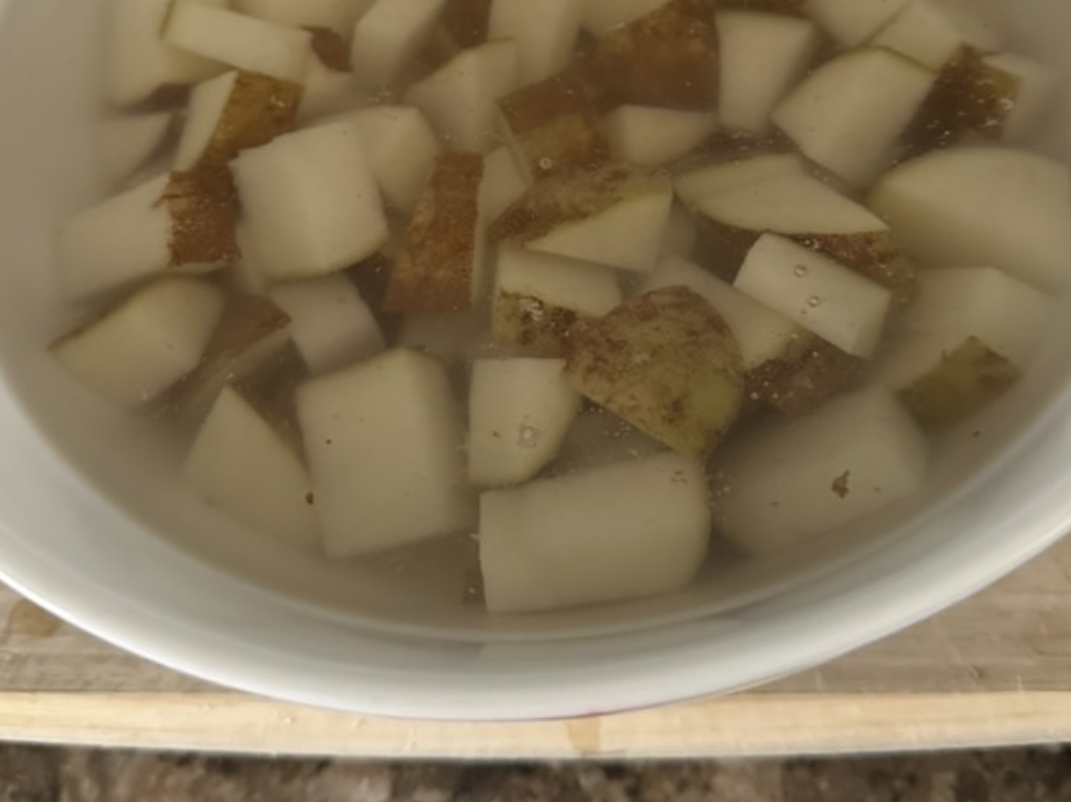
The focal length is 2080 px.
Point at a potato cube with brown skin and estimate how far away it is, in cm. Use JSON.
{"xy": [592, 535], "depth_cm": 32.9}
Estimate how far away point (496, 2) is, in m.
0.41
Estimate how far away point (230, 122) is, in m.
0.39
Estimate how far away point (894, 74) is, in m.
0.39
